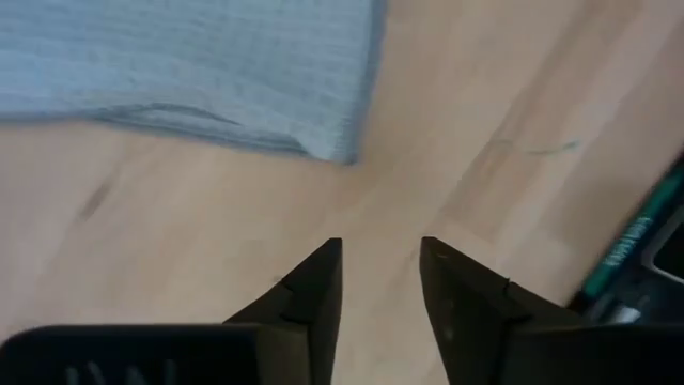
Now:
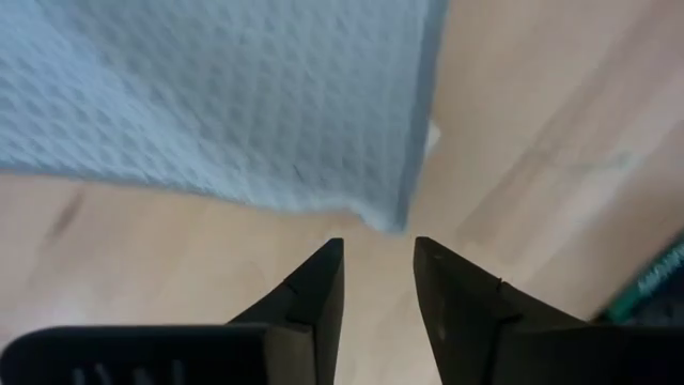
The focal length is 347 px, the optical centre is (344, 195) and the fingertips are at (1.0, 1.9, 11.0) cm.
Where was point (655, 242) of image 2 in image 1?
[614, 220]
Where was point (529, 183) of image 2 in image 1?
[496, 167]
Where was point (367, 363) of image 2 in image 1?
[363, 349]
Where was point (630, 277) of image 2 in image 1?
[598, 255]
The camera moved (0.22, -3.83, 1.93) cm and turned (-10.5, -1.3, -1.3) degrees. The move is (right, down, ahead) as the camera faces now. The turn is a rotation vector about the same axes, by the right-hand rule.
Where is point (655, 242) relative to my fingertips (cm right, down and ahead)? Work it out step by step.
In image 1: (614, 220)
Lens distortion: small
Corrected for the turn = (614, 220) rotated by (10.5, 1.3, 1.3) degrees = (628, 162)
Parallax in y = 162 - 242 = -80 px
Pixels from centre = 162 - 195 = -33 px
Depth = (focal length · move down - pixels from centre · move ahead) / parallax = (347 · (-3.83) - (-33) · 1.93) / (-80) = (-1329.01 - (-63.69)) / (-80) = -1265.32 / (-80) = 15.8 cm
Right of the camera ≈ 14.3 cm
Down from the camera ≈ 2.2 cm
From the fingertips = (right, down, depth) - fingertips = (14.3, 2.2, 15.8) - (1.0, 1.9, 11.0) = (13.3, 0.3, 4.8) cm
Between the fingers? no
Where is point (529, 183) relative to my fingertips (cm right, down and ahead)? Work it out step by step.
In image 1: (496, 167)
Lens distortion: small
Corrected for the turn = (496, 167) rotated by (10.5, 1.3, 1.3) degrees = (512, 104)
Parallax in y = 104 - 183 = -79 px
Pixels from centre = 104 - 195 = -91 px
Depth = (focal length · move down - pixels from centre · move ahead) / parallax = (347 · (-3.83) - (-91) · 1.93) / (-79) = (-1329.01 - (-175.63)) / (-79) = -1153.38 / (-79) = 14.6 cm
Right of the camera = (x - centre x) · depth / focal length = (529 - 344) · 14.6 / 347 = 7.8 cm
Down from the camera = (y - centre y) · depth / focal length = (183 - 195) · 14.6 / 347 = -0.5 cm
From the fingertips = (right, down, depth) - fingertips = (7.8, -0.5, 14.6) - (1.0, 1.9, 11.0) = (6.8, -2.4, 3.6) cm
Between the fingers? no
